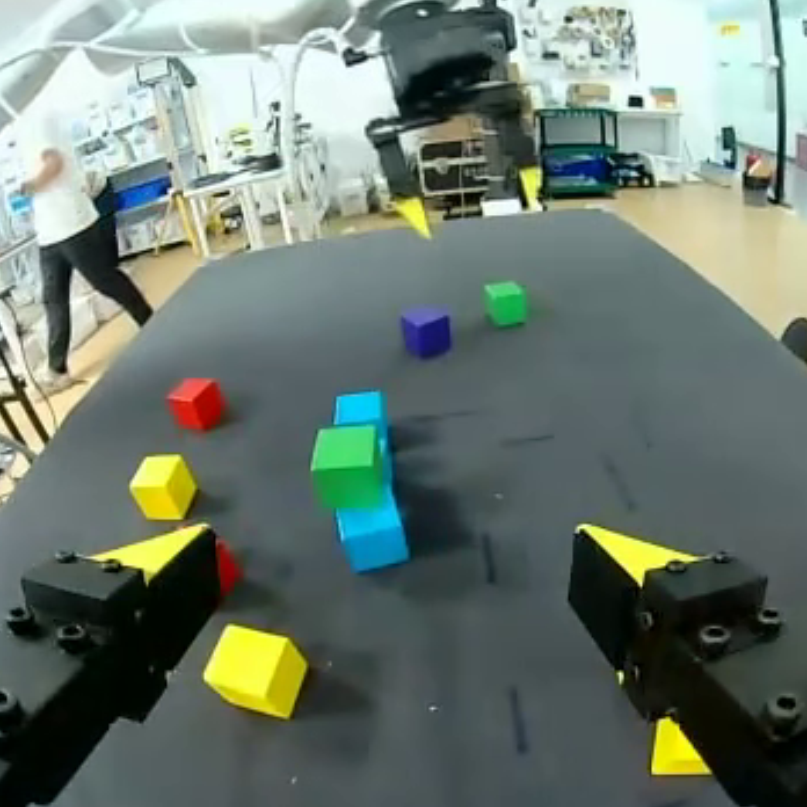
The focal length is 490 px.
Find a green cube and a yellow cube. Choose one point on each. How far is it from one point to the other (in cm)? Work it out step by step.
Green cube: pixel (346, 453), depth ≈ 22.9 cm
Yellow cube: pixel (253, 669), depth ≈ 16.1 cm
Gap across the image ≈ 8.6 cm
Depth gap = 22.9 − 16.1 = 6.8 cm
Straight-line distance = √(gap across the image² + depth gap²) = √(8.6² + 6.8²) = 11.0 cm
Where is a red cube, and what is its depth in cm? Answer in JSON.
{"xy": [198, 406], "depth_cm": 35.0}
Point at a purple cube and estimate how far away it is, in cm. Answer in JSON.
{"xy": [425, 325], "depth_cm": 40.0}
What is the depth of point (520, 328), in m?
0.43
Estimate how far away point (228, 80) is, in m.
3.31
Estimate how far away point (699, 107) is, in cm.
386.8
